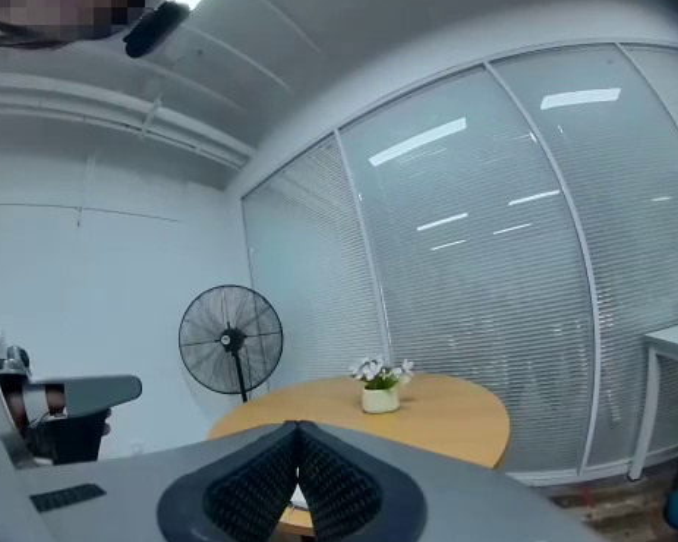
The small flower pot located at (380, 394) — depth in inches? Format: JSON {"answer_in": 25.2}
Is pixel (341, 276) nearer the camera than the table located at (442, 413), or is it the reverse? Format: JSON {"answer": "table located at (442, 413)"}
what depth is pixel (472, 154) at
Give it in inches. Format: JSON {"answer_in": 43.5}
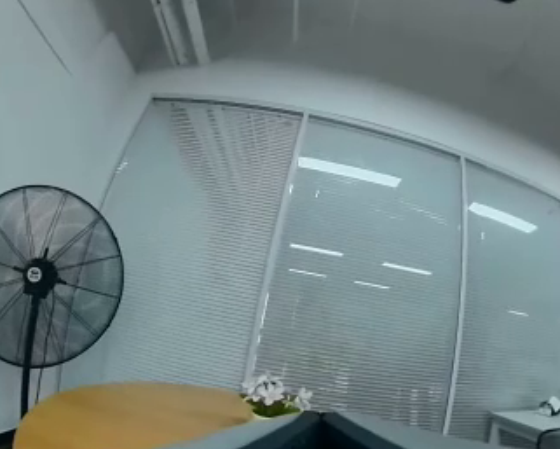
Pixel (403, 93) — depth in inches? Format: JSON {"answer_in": 71.7}
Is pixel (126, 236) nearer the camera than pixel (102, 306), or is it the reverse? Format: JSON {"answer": "pixel (102, 306)"}
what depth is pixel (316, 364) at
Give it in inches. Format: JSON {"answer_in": 44.6}
